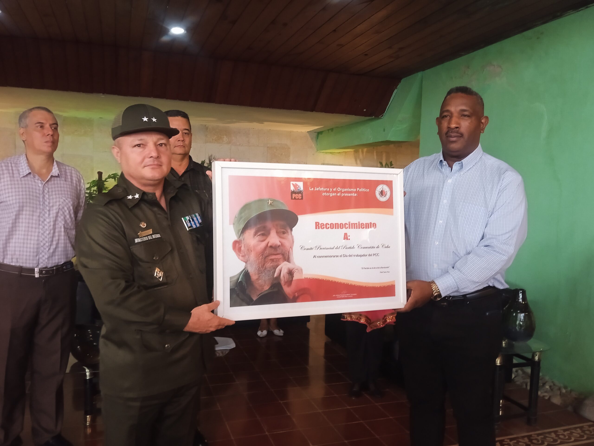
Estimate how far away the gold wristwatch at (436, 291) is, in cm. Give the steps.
Opposite edges: (430, 281), (438, 300)
Real size ≈ 7.5 cm
Size in pixels = √((438 - 430)² + (300 - 281)²) = 21 px
Focal length ≈ 480 px
Distance from the camera = focal length × real size / size in pixels = 480 × 7.5 / 21 = 171.4 cm
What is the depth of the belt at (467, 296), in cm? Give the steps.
Opposite edges: (436, 304), (498, 289)
Real size ≈ 24.7 cm
Size in pixels = √((498 - 436)² + (304 - 289)²) = 64 px
Distance from the camera = focal length × real size / size in pixels = 480 × 24.7 / 64 = 185.2 cm
